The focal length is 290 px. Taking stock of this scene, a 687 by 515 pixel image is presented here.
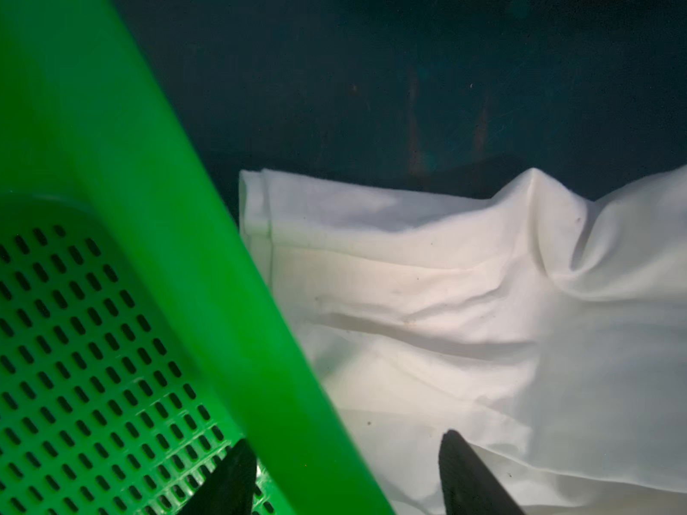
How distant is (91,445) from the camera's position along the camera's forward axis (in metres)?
0.115

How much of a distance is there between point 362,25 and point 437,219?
0.341 feet

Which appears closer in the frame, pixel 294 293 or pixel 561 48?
pixel 294 293

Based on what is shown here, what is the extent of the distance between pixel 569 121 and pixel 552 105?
0.018m

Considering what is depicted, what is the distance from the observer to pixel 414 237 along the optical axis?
0.500 feet

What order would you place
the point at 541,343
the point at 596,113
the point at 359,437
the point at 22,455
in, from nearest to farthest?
the point at 22,455 < the point at 359,437 < the point at 541,343 < the point at 596,113

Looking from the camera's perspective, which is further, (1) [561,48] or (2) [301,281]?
(1) [561,48]

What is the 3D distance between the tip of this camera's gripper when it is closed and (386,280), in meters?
0.080

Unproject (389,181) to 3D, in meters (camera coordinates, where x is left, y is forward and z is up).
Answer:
(-0.025, 0.161, 0.039)

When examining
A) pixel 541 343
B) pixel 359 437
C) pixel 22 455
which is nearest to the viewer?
pixel 22 455

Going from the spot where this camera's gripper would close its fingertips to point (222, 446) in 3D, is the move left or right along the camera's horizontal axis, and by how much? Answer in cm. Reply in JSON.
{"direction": "left", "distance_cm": 5.1}

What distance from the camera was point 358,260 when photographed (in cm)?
14.9

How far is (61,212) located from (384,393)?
0.540 ft

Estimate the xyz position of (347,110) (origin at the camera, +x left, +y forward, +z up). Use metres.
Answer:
(-0.002, 0.154, 0.072)

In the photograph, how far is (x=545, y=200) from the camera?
7.11 inches

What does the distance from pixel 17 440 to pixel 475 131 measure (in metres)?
0.260

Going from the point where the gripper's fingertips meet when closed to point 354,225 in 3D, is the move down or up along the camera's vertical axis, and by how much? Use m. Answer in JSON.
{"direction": "up", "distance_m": 0.069}

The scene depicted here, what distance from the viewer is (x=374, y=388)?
0.522ft

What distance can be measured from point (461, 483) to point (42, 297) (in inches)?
6.07

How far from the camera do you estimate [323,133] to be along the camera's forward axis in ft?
0.493

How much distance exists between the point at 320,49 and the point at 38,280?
154 mm

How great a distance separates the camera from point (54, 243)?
4.24 inches

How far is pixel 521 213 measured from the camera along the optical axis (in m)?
0.177

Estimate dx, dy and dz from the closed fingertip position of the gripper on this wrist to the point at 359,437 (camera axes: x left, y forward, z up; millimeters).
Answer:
(-10, 66, -40)

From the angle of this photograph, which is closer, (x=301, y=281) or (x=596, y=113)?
(x=301, y=281)

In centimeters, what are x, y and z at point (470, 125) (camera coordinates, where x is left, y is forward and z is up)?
(-7.7, 17.7, 7.5)

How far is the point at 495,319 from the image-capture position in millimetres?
177
